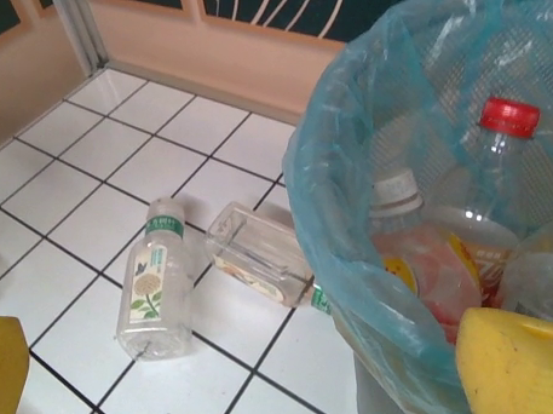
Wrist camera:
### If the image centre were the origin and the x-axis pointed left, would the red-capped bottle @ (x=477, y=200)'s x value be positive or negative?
Negative.

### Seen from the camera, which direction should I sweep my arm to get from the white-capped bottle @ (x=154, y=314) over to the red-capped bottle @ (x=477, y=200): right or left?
Right.

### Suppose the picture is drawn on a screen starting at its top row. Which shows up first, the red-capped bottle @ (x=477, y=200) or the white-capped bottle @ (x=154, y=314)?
The red-capped bottle.

